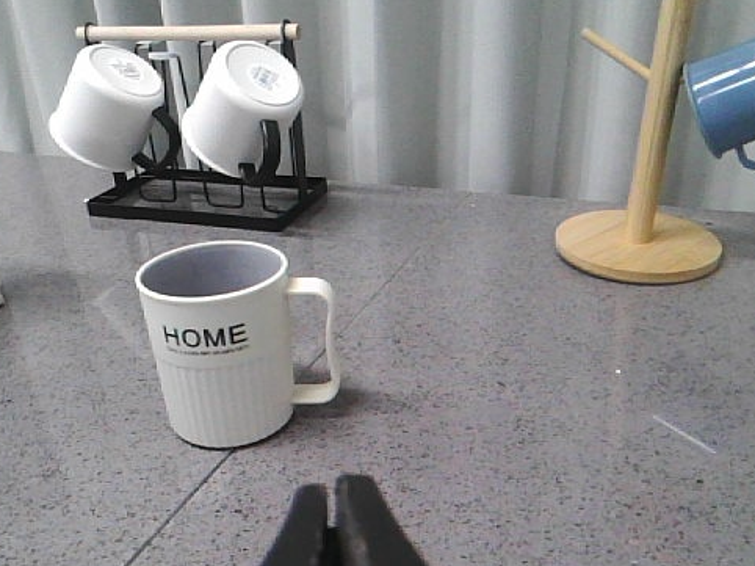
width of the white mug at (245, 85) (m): 0.083
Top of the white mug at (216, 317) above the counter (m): 0.097
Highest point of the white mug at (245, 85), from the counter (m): 0.161
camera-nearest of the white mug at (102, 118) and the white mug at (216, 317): white mug at (216, 317)
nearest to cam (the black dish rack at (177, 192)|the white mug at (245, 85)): white mug
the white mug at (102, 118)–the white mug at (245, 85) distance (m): 0.155
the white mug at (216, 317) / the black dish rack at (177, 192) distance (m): 0.486
